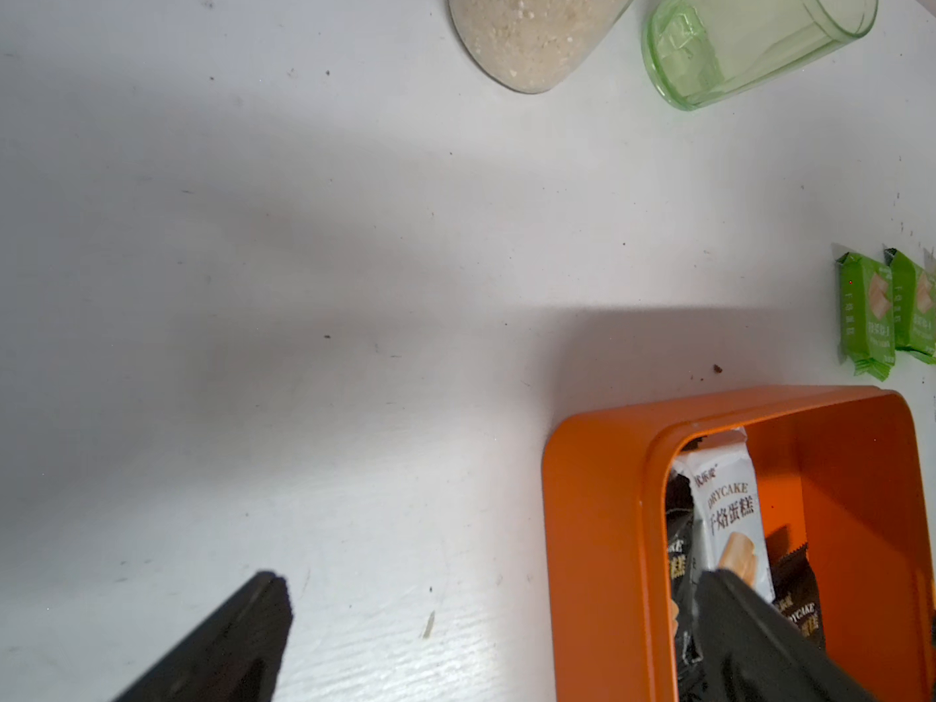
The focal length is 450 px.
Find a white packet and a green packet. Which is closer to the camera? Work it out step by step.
White packet: at (716, 467), depth ≈ 18.4 cm
Green packet: at (910, 279), depth ≈ 34.1 cm
Compare the depths: 18.4 < 34.1
Closer to the camera: white packet
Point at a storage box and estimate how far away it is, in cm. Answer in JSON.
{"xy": [831, 439], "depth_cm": 25.2}
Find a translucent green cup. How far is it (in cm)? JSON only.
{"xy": [761, 9], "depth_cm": 18.2}
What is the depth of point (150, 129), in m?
0.130
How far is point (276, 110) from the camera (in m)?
0.147
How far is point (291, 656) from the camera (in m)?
0.136
